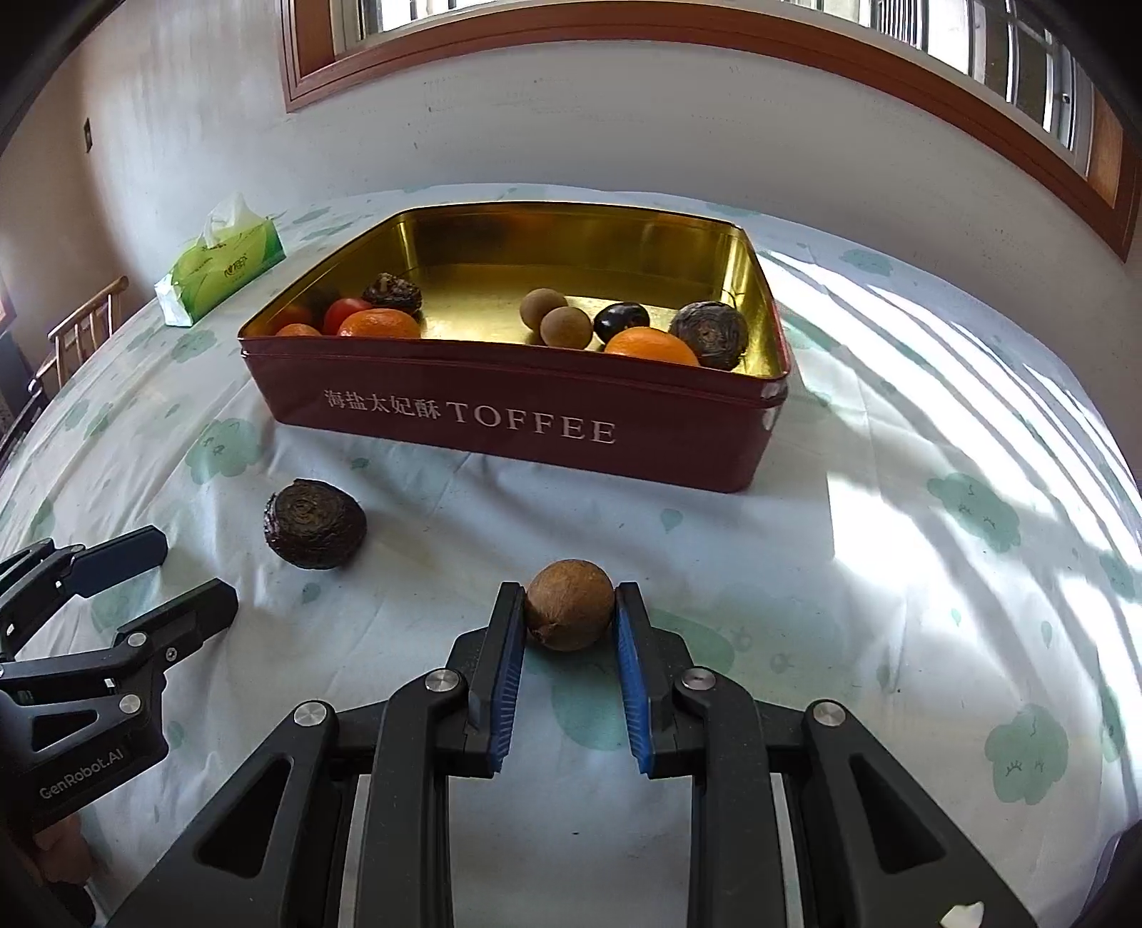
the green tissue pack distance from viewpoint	11 inches
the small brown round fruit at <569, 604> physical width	1 inch
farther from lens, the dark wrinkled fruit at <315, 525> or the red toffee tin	the red toffee tin
